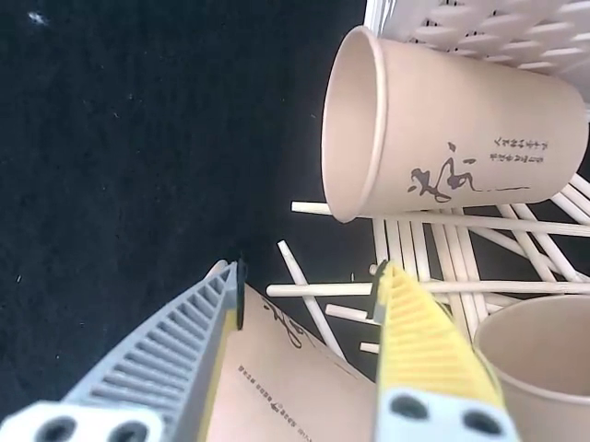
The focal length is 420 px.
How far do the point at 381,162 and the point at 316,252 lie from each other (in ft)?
0.29

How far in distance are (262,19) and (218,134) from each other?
0.222 ft

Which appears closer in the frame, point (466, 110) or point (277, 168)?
point (466, 110)

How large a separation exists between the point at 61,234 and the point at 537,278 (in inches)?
10.06

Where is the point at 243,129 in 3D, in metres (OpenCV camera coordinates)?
(-0.027, -0.050, 0.225)

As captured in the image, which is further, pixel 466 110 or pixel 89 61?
pixel 89 61

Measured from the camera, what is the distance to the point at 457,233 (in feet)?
0.74

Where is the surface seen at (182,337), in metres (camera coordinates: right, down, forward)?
(-0.027, 0.028, 0.099)

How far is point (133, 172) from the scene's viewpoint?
0.733ft

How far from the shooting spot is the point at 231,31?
0.747ft

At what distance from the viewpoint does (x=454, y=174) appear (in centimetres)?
15.7

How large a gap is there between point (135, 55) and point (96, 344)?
0.510ft

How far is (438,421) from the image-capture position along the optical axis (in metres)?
0.07

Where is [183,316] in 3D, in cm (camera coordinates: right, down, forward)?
(-2.8, 2.4, 10.6)

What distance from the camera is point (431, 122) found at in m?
0.15

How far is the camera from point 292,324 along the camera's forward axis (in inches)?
7.29

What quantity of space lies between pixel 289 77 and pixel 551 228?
16.1 centimetres

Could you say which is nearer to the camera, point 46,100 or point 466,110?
point 466,110

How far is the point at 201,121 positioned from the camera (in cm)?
22.5

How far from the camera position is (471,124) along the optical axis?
0.15 m

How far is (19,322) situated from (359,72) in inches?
8.39
